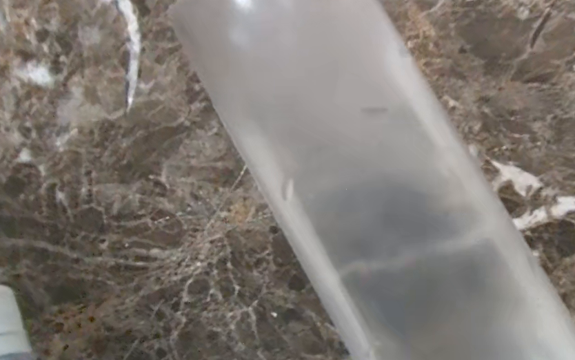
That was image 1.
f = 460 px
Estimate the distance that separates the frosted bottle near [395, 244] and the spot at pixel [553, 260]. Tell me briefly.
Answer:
Best guess: 7.4 cm.
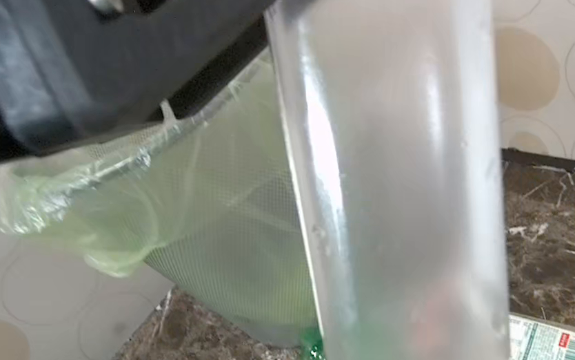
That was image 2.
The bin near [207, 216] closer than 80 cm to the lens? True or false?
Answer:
True.
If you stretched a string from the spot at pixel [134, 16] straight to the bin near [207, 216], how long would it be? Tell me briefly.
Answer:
It comes to 30.8 cm.
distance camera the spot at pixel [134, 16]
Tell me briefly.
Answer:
Around 9.6 cm.
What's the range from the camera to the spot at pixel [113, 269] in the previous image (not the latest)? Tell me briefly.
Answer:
About 19.6 cm from the camera.
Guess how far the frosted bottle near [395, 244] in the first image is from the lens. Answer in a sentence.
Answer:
The frosted bottle near [395, 244] in the first image sits about 12.7 cm away.
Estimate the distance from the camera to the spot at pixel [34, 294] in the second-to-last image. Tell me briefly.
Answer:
Approximately 20.2 cm.
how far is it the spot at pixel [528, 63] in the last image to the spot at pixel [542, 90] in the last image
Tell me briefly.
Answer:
Roughly 3.6 cm in a straight line.
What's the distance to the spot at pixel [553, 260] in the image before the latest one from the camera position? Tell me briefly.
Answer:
It's 15.3 cm away.
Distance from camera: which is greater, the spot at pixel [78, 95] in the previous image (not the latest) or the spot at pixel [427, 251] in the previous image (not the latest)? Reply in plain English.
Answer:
Probably the spot at pixel [78, 95] in the previous image (not the latest).
